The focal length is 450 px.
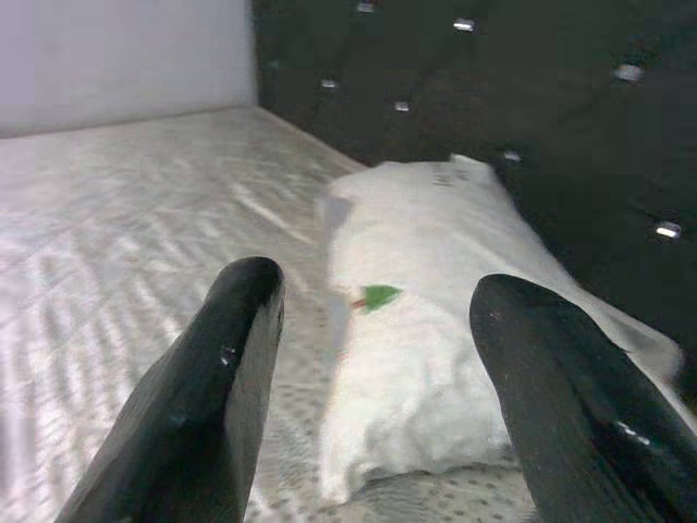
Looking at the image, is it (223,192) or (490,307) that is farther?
(223,192)

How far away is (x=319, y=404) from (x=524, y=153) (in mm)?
552

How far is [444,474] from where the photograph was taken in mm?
481

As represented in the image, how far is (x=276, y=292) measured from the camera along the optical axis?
3.83 inches

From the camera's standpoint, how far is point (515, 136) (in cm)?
77.5

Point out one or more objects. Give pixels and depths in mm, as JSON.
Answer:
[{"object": "tiny green fleck", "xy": [379, 298], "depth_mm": 504}]

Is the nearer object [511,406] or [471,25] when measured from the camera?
[511,406]

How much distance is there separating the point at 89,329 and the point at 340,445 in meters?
0.404

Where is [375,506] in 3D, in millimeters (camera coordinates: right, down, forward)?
(24, 243, 446)

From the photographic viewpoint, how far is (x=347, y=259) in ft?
1.904

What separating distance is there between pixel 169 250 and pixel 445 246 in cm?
49.7

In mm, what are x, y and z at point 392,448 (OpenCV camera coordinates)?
(39, 175, 423)

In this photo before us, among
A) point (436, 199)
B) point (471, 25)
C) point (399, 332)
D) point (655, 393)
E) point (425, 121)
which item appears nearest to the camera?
point (655, 393)

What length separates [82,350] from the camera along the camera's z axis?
0.583m

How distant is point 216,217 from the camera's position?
34.63 inches

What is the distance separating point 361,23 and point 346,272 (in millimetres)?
681

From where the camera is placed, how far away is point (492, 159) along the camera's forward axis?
2.706 ft

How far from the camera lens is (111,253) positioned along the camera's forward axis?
761 mm
